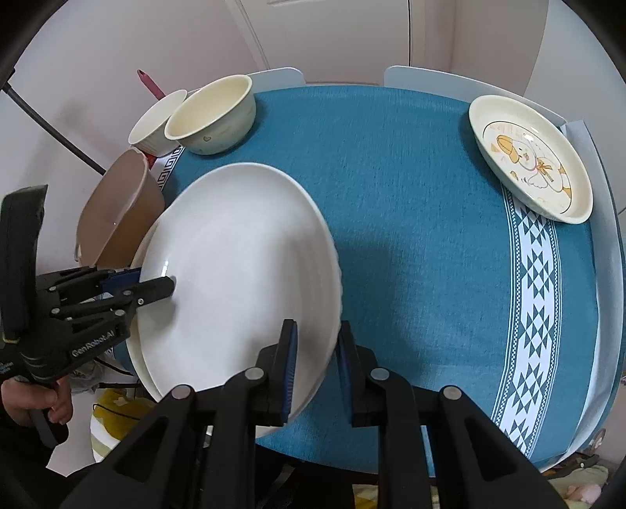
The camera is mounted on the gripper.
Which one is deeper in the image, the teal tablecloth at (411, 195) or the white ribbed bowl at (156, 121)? white ribbed bowl
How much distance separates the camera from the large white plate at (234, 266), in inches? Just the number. 5.9
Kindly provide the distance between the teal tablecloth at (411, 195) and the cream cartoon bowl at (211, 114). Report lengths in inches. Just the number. 10.1
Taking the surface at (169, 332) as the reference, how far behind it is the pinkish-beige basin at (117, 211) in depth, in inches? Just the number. 3.7
